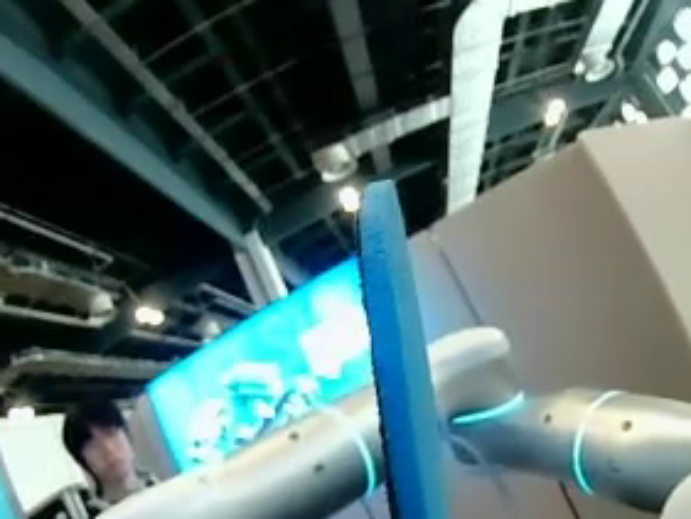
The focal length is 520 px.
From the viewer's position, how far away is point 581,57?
6.459 metres

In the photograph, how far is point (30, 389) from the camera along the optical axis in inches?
256.23

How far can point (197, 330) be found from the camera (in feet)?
26.230

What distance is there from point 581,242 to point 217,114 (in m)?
5.630

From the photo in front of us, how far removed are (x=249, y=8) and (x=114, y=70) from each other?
1.640 meters

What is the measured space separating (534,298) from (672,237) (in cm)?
57.3

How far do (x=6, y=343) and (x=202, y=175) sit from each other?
358.4 centimetres

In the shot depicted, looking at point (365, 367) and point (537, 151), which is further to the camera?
point (537, 151)

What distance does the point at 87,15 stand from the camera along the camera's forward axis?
4.333 m

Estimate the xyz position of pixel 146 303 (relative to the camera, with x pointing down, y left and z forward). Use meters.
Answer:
(0.507, 2.961, 7.302)

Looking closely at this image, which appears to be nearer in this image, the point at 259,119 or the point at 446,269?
the point at 446,269

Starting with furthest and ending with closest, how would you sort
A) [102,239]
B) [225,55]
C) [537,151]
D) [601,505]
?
1. [537,151]
2. [102,239]
3. [225,55]
4. [601,505]

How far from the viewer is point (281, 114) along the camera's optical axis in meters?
6.802

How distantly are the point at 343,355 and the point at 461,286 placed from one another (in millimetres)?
566

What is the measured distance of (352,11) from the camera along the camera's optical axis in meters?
5.341

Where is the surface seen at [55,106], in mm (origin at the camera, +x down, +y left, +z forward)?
(-1729, 2989, 4590)

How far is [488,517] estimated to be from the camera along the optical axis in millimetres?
1807

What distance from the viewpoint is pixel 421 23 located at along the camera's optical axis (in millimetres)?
6013

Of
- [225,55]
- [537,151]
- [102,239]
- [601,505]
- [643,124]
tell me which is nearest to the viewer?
[601,505]

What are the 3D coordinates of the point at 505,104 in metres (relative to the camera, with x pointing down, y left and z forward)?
(-2.467, -2.293, 7.464)

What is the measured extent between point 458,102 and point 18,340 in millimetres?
6731

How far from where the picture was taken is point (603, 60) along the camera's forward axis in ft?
20.921

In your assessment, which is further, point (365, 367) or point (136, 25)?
point (136, 25)
